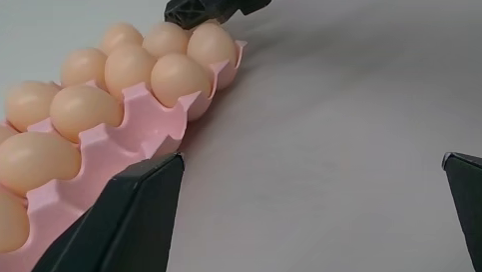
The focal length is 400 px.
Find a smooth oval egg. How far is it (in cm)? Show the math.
Position in the image: (80, 107)
Edge pixels: (52, 123), (114, 98)
Size in the image = √((114 − 52)² + (123 − 98)²) = 67 px
Real size ≈ 4.0 cm
Distance from the camera = focal length × real size / size in the image = 400 × 4.0 / 67 = 23.9 cm
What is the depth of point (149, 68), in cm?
28.6
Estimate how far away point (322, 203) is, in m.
0.219
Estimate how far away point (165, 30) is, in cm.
31.9
